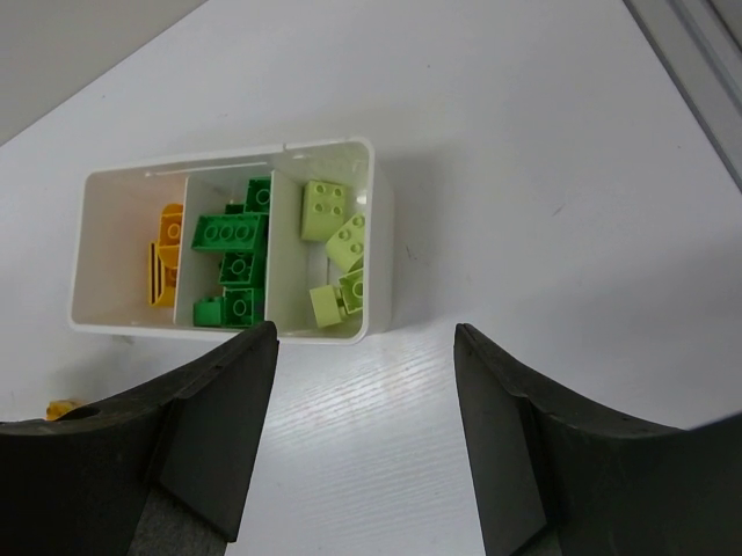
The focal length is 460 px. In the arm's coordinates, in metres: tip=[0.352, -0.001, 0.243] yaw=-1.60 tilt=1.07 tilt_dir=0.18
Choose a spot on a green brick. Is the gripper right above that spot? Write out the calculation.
Green brick: pixel (326, 199)
Spot straight below the gripper: (475, 341)
Gap right in the image: about -0.116 m
Gap up in the image: about 0.118 m
Image right, in the arm's axes = (cos(yaw), sin(yaw)) = (cos(-1.60), sin(-1.60)) = (-0.029, -1.000)
Image up, in the arm's axes = (-sin(yaw), cos(yaw)) = (1.000, -0.029)
Move = gap right * image right + gap up * image up = -0.116 * (-0.029, -1.000) + 0.118 * (1.000, -0.029) = (0.121, 0.113) m
New position = tip + move = (0.352, -0.001) + (0.121, 0.113) = (0.473, 0.112) m
Length of the move = sqrt(0.121^2 + 0.113^2) = 0.166 m
Lined up (within 0.02 m)? 0.166 >= 0.02, so no
